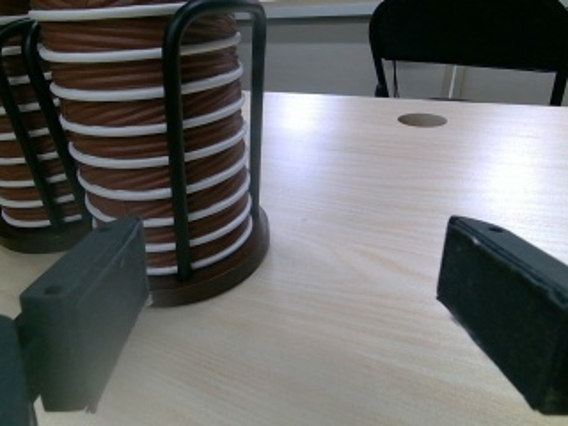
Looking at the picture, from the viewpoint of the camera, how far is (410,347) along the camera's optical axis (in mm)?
167

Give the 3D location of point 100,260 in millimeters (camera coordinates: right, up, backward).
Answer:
(-37, -10, -75)

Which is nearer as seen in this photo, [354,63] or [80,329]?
[80,329]

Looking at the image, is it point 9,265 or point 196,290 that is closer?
point 196,290

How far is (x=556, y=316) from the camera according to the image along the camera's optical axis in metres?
0.068

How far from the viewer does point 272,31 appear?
1680mm

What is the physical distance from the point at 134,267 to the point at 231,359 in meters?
0.089

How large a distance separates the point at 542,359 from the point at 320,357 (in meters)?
0.102

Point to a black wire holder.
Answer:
[212,267]

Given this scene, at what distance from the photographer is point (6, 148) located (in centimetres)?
20.6

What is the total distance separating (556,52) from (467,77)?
2.249 feet

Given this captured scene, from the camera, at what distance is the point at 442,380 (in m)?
0.153

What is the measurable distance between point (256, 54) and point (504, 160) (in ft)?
0.791

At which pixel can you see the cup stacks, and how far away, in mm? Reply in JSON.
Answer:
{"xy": [141, 134], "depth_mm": 152}

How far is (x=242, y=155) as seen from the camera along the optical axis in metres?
0.196

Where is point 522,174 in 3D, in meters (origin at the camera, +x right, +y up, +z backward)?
(0.181, 0.029, -0.305)

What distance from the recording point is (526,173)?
0.307 m

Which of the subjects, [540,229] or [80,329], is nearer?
[80,329]

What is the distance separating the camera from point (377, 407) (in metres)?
0.143
